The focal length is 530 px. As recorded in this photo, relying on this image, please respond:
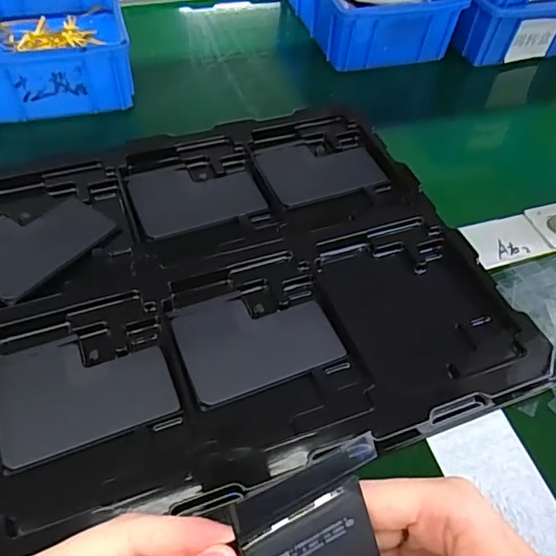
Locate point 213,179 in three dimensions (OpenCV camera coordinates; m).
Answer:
(-0.049, -0.076, 0.407)

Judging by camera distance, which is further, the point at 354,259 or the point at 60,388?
the point at 354,259

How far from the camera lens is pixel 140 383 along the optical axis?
0.297 meters

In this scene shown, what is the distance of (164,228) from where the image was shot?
371 millimetres

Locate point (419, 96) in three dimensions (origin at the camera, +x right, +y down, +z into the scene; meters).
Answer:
(0.158, -0.202, 0.591)

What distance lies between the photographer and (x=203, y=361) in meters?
0.305

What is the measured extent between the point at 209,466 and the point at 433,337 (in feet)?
0.508

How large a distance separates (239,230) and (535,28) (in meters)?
0.403

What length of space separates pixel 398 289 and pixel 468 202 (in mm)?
462

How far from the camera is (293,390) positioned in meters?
0.296

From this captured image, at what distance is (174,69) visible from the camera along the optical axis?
521mm

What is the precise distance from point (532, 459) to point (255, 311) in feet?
0.582

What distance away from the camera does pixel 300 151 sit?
1.423ft

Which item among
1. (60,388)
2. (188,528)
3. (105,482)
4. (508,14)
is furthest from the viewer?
(508,14)

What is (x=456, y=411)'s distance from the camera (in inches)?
11.40

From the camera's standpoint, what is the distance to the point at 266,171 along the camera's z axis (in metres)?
0.411

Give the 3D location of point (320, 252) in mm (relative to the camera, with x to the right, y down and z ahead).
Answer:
(28, -17, 358)

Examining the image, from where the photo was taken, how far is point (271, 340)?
31.7cm

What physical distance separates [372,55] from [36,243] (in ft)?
1.215

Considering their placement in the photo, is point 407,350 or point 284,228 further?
point 284,228

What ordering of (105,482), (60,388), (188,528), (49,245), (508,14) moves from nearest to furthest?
(188,528), (105,482), (60,388), (49,245), (508,14)

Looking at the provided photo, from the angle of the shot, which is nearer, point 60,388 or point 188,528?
point 188,528

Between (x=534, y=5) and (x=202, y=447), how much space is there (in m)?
0.519
